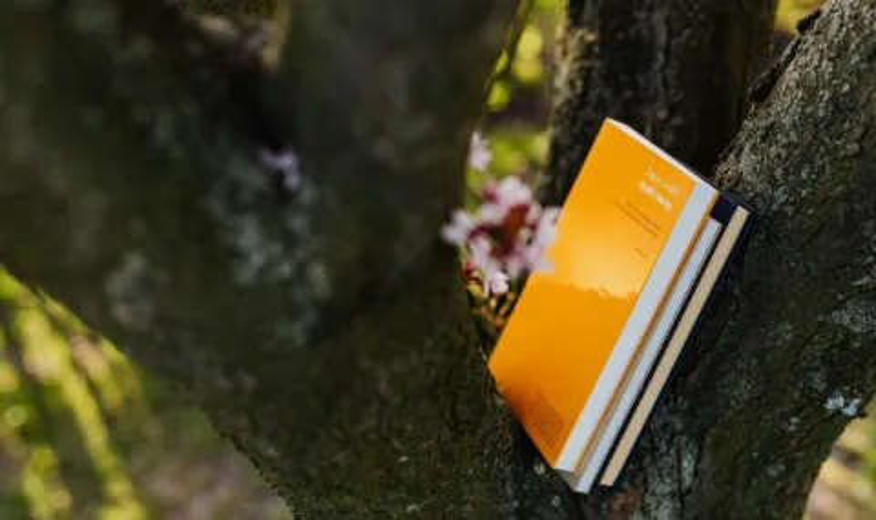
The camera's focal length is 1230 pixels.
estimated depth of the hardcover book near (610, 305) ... 71.3 centimetres
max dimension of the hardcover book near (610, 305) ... 19.5 centimetres
